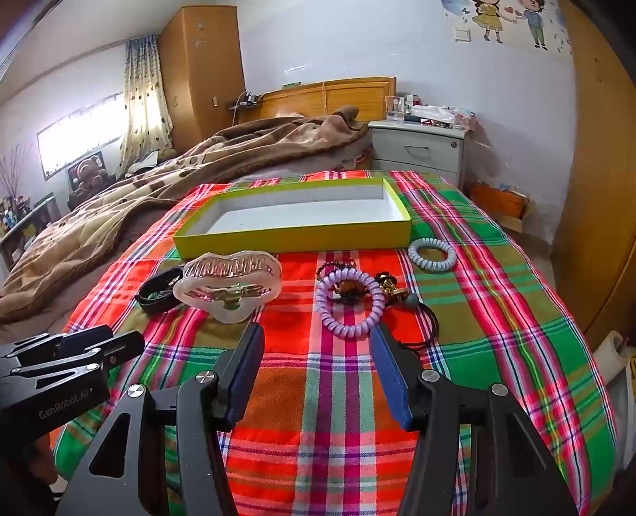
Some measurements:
The surface at <173, 259> is farther from the camera than the thin black elastic at <427, 326> by 4.5 in.
The distance between the lens and the grey nightstand at <417, 153> is 33.6 in.
The surface at <163, 92> has a depth from the camera of 69.3 in.
Looking through the camera, the surface at <492, 267> is about 8.5 in away.
The distance between the lens and the surface at <147, 191> is 30.8 in.
The camera is separated from the surface at <178, 343> by 6.8 in.
Along the camera's viewing axis, the plaid cloth at <341, 398> is 5.2 in out.
In camera coordinates, the open yellow-green box at <293, 237> has a depth of 10.1 in.
